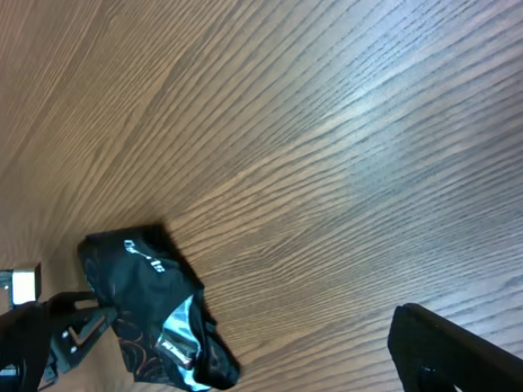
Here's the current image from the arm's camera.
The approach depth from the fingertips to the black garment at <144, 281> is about 264 mm.
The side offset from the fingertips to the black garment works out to 88 mm left.
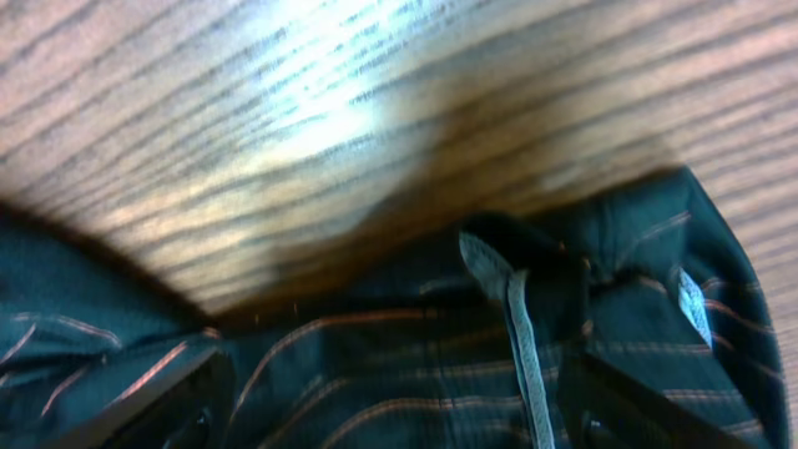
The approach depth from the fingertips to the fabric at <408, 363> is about 9 mm.
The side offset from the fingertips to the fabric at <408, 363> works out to 4 mm right.
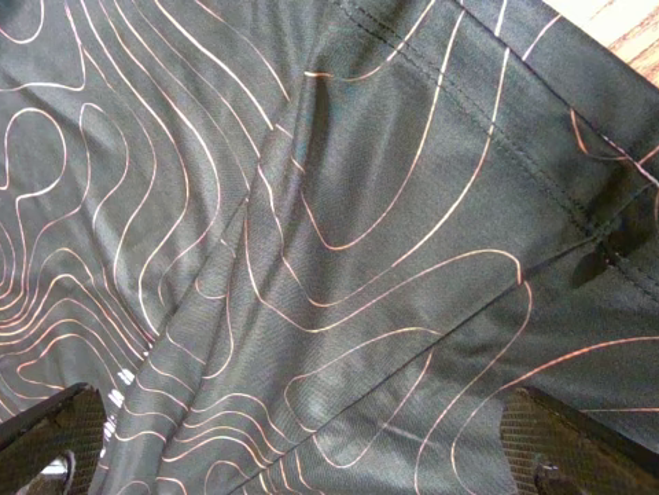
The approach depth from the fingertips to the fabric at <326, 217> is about 80 mm.
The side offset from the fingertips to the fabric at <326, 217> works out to 8 mm right.
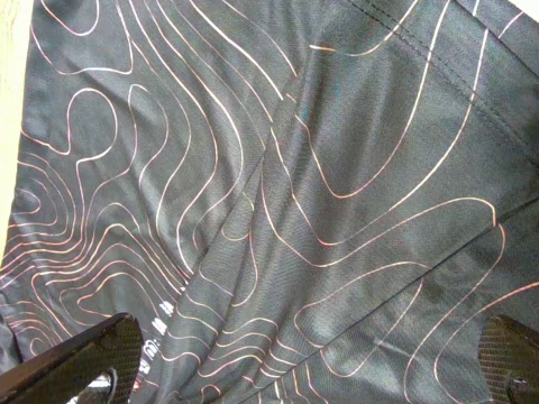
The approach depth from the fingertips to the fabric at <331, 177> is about 80 mm.
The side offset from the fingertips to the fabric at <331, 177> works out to 9 mm right.
